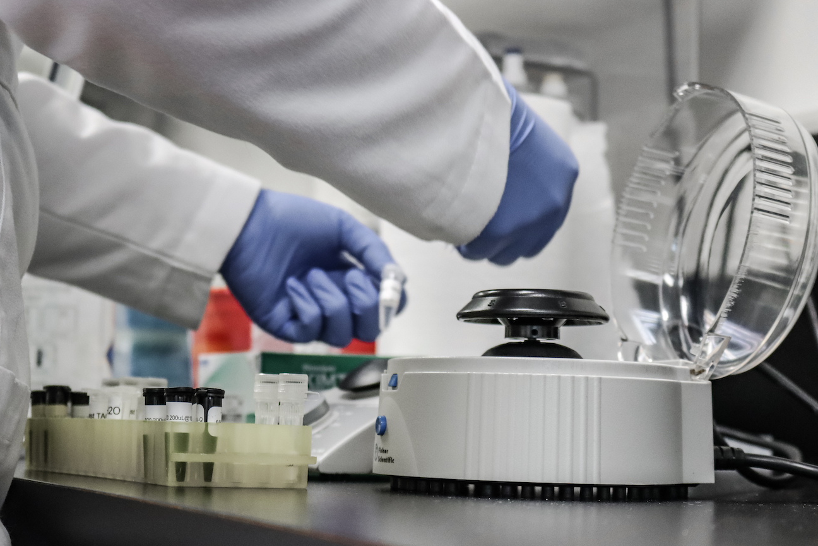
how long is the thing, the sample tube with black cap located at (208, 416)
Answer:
approx. 5.6 cm
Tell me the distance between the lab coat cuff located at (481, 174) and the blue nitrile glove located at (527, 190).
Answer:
approx. 10.5 cm
